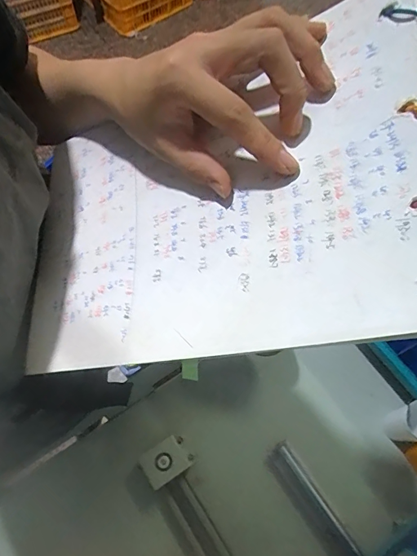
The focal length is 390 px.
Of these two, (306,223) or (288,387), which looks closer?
(306,223)

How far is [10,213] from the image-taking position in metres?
0.257

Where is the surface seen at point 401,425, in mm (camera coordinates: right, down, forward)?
(338, 258, 669)

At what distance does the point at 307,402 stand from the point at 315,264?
574mm

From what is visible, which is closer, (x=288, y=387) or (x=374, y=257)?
(x=374, y=257)

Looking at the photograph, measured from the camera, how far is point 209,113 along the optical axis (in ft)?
0.730

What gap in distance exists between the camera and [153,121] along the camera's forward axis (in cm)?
25.1

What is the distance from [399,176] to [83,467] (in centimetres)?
67.2

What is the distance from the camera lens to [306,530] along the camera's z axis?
609 mm

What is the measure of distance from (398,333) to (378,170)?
8.2 centimetres

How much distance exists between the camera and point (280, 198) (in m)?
0.228

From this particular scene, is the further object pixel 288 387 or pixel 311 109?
pixel 288 387

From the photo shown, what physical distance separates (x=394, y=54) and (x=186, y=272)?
0.519 feet

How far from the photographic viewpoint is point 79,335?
0.280m

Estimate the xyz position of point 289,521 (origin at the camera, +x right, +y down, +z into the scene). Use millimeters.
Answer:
(135, 405, 621)

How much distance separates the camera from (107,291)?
0.918ft

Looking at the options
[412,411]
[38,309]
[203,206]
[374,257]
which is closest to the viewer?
[374,257]

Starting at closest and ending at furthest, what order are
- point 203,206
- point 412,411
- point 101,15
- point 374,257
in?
point 374,257
point 203,206
point 412,411
point 101,15

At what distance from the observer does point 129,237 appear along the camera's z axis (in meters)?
0.284

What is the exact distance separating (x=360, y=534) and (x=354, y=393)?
22.8 cm

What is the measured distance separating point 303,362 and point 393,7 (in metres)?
0.590

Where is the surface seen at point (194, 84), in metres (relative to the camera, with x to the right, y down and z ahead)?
(-0.008, -0.104, 0.222)

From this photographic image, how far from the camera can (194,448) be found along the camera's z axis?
669mm
